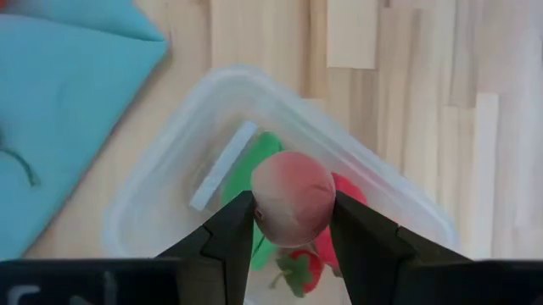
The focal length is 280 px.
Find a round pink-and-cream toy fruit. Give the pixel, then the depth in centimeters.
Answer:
[293, 191], 9.4 centimeters

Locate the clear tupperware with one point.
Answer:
(152, 203)

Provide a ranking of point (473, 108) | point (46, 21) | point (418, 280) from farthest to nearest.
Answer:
point (473, 108), point (46, 21), point (418, 280)

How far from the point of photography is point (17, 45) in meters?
0.19

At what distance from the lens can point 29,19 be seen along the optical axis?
0.19 m

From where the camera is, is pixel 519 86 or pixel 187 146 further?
pixel 519 86

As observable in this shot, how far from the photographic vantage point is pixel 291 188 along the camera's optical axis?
9.5 cm

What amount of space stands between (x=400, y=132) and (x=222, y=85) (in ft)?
0.54

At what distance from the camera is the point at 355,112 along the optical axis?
9.55 inches

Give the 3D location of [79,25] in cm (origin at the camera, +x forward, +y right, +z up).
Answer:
(20.3, -14.1, 9.6)

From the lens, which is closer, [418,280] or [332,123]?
[418,280]

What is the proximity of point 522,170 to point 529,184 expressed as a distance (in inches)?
0.64

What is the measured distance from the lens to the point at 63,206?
0.22 metres

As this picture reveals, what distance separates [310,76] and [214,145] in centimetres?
10.1

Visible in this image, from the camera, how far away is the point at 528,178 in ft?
0.88

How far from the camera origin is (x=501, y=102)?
0.852 ft

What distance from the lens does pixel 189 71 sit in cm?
22.4

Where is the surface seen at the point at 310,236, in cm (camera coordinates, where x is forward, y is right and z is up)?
(9.8, 1.4, -2.9)

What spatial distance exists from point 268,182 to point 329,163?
0.15 meters
